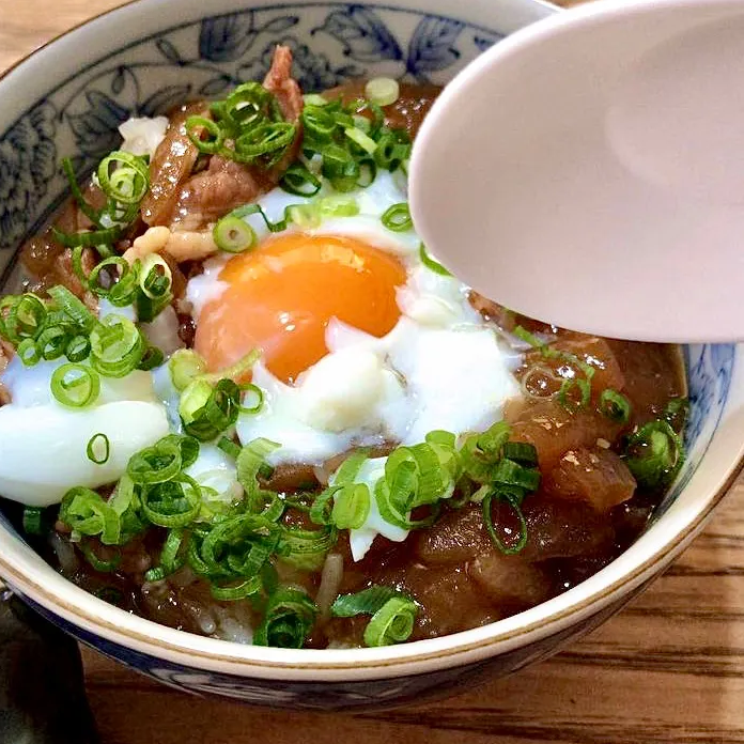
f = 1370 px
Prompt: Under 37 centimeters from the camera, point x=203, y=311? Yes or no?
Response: yes

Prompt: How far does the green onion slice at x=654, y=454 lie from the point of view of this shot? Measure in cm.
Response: Around 21.5 centimeters.

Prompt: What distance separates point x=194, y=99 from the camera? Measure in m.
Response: Somewhere near 0.258 meters.

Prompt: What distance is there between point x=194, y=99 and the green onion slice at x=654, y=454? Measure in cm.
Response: Around 10.8 centimeters, point to point.

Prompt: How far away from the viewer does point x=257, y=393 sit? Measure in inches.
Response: Close to 8.8 inches.

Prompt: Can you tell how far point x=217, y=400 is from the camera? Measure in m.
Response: Its depth is about 0.218 meters.

